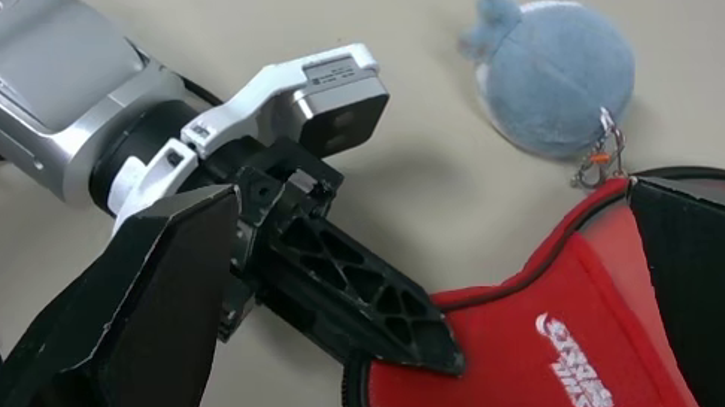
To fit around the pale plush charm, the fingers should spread 2.9 in.
